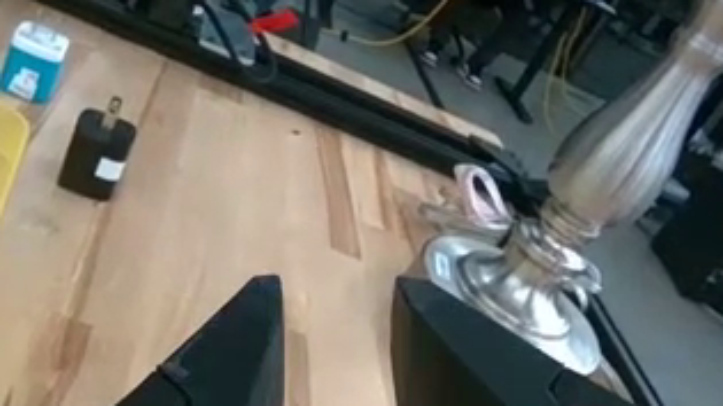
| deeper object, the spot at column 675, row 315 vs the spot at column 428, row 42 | spot at column 428, row 42 |
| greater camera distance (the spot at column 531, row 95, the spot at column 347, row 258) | spot at column 531, row 95 |
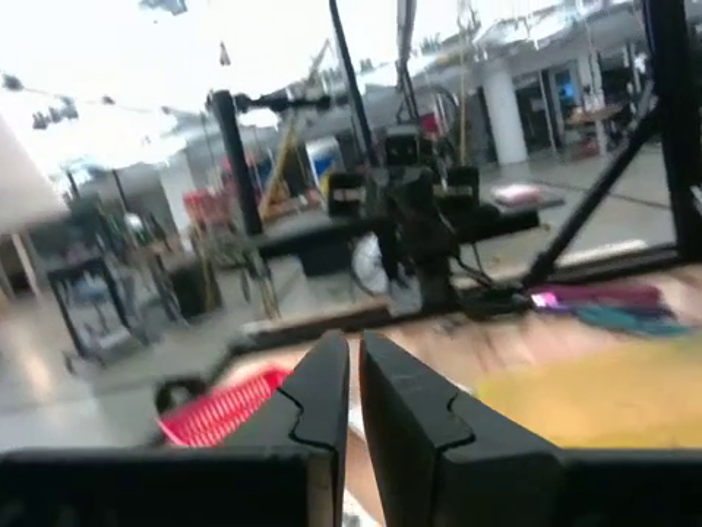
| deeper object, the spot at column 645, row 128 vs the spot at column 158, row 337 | spot at column 158, row 337 |
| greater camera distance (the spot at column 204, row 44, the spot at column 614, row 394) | spot at column 204, row 44 |
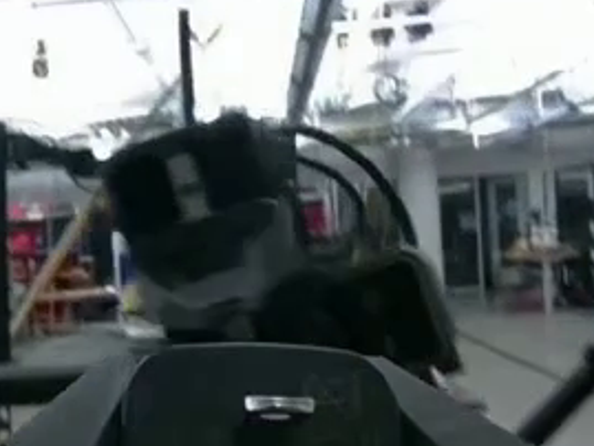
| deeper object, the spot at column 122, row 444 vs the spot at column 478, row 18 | spot at column 478, row 18 |
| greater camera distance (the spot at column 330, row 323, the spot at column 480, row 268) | spot at column 480, row 268 |
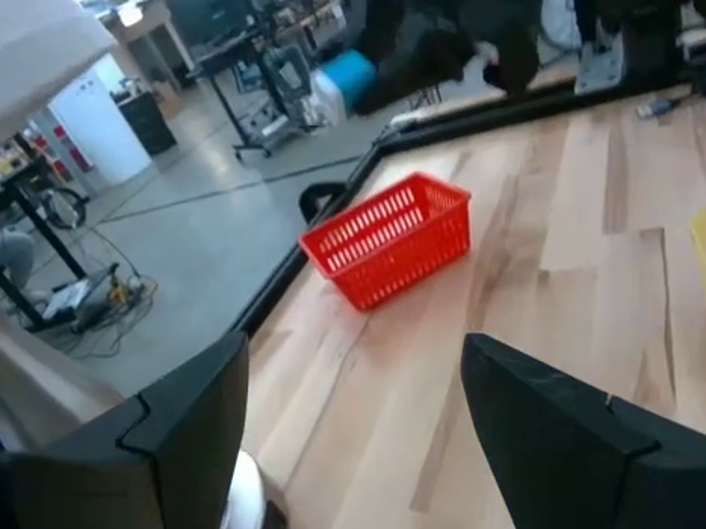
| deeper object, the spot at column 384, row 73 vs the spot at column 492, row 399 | spot at column 384, row 73 |
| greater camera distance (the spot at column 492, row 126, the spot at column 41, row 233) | spot at column 41, row 233 |
